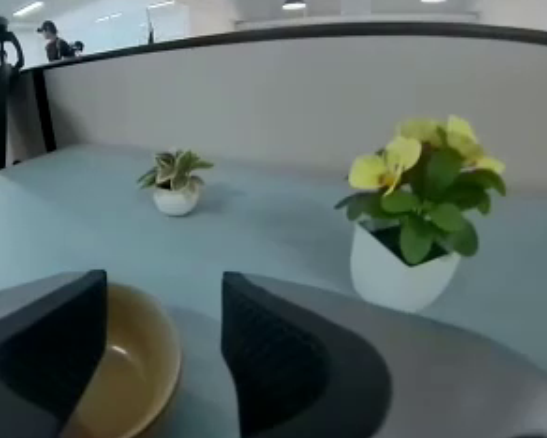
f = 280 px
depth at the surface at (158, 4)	361.5cm
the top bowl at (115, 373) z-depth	17.1cm
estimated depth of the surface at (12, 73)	45.6cm
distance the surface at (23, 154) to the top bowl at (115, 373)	97.7cm
